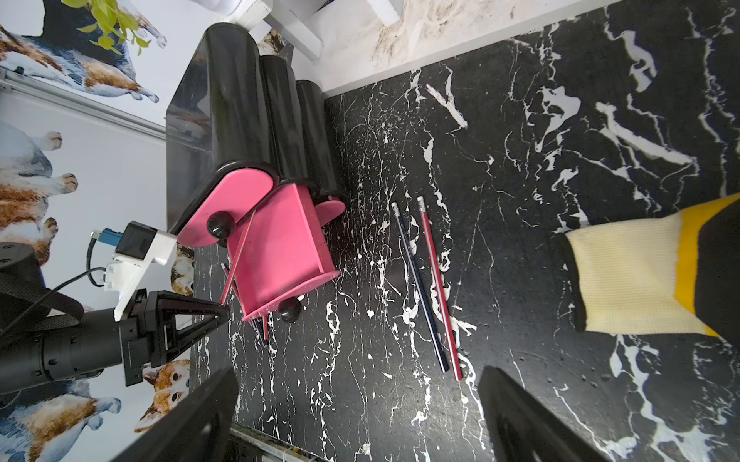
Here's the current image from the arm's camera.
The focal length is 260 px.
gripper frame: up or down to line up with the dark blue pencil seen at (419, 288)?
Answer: Move down.
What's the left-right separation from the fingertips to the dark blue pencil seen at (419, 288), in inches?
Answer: 2.7 inches right, approximately.
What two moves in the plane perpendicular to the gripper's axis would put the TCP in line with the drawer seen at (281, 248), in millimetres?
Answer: Shift 110 millimetres left and 87 millimetres down.
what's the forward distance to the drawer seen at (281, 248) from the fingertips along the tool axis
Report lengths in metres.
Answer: About 0.247 metres, forward only.
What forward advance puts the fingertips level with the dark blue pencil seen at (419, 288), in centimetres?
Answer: Close to 17.8 centimetres.
